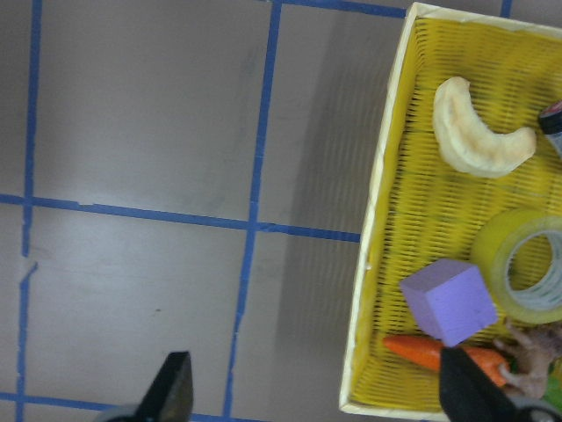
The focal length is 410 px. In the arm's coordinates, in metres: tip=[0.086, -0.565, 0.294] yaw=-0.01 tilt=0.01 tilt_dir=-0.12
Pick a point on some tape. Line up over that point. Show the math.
Tape: pixel (537, 303)
Where the gripper would land: (292, 238)
Error right in the image ≈ 0.254 m
Error up in the image ≈ -0.066 m
Image right, in the arm's axes = (cos(yaw), sin(yaw)) = (cos(-0.01), sin(-0.01)) = (1.000, -0.010)
Image up, in the arm's axes = (-sin(yaw), cos(yaw)) = (0.010, 1.000)
Move = error right * image right + error up * image up = 0.254 * (1.000, -0.010) + (-0.066) * (0.010, 1.000) = (0.253, -0.069) m
New position = tip + move = (0.086, -0.565) + (0.253, -0.069) = (0.339, -0.634) m
Length of the move = sqrt(0.253^2 + (-0.069)^2) = 0.262 m
Lined up to begin with (within 0.02 m)? 0.262 >= 0.02, so no
